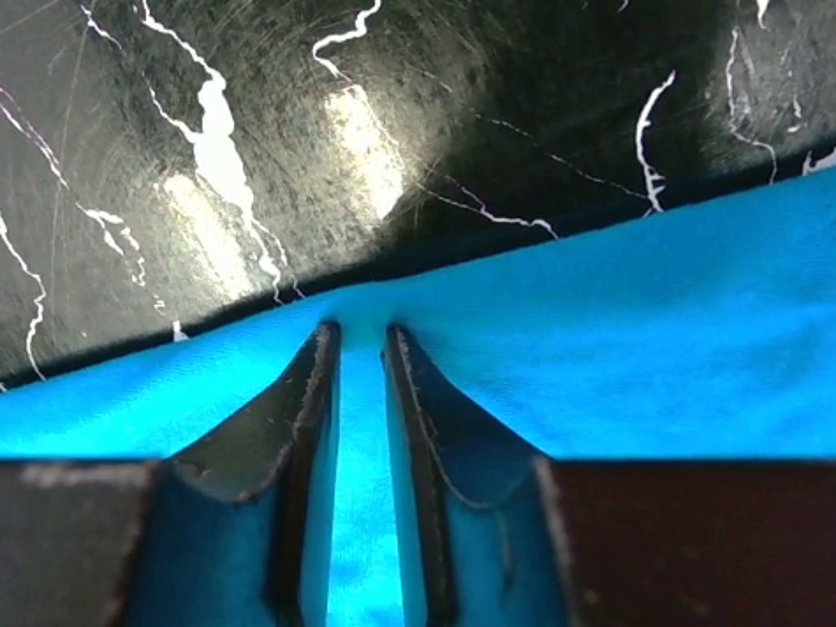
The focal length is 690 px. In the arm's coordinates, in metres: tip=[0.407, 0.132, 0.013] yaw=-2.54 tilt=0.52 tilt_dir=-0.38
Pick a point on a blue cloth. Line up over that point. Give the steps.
Blue cloth: pixel (747, 324)
Where the gripper would land: (362, 343)
Offset right in the picture: about 0.072 m
Offset up in the picture: about 0.017 m
Picture right, in the arm's axes = (cos(yaw), sin(yaw)) = (cos(-2.54), sin(-2.54)) = (-0.824, -0.566)
Picture up, in the arm's axes = (-sin(yaw), cos(yaw)) = (0.566, -0.824)
Move = offset right * picture right + offset up * picture up = 0.072 * (-0.824, -0.566) + 0.017 * (0.566, -0.824) = (-0.050, -0.055) m
Target = tip + move = (0.407, 0.132) + (-0.050, -0.055) = (0.357, 0.077) m
Distance to move = sqrt((-0.050)^2 + (-0.055)^2) = 0.074 m
Lined up already (within 0.02 m)? 0.074 >= 0.02, so no
